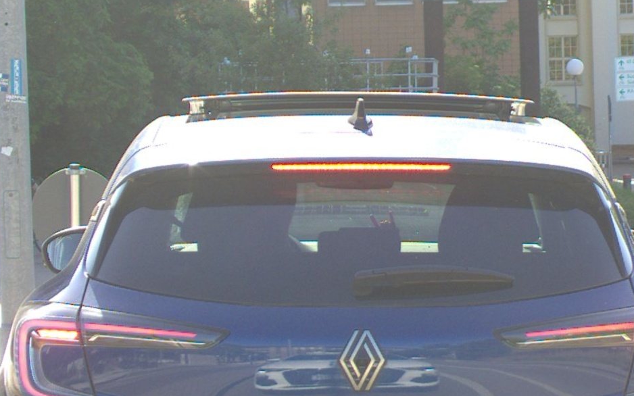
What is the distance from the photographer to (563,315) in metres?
4.99

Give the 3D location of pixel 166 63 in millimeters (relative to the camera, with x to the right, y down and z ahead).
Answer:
(-3546, -3142, 54845)

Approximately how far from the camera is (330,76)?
1616 inches

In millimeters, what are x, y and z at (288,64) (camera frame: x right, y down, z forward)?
(-496, -2367, 41419)

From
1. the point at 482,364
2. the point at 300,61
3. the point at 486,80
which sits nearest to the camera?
the point at 482,364

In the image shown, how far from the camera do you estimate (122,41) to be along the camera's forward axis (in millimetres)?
54364

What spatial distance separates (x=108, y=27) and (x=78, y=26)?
1901 millimetres

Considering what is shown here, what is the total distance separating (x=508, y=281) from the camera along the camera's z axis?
5.12 meters

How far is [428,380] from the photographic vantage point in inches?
192

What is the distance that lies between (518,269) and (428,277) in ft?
0.69

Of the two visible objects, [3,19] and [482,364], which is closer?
[482,364]

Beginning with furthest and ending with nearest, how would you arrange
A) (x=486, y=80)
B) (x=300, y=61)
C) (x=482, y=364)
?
(x=486, y=80) > (x=300, y=61) > (x=482, y=364)

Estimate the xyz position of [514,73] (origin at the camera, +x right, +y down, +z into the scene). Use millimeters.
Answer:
(5445, -3412, 63755)

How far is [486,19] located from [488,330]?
62.6 metres

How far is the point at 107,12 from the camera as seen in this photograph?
174ft

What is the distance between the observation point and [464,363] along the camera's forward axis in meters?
4.83

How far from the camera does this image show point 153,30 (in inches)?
2424

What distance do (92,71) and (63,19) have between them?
1.46 m

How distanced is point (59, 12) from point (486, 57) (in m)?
15.1

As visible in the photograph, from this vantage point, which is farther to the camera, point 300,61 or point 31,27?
point 31,27

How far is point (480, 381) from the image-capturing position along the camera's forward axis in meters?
4.86

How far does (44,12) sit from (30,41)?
4.46 feet

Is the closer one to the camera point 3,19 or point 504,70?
point 3,19
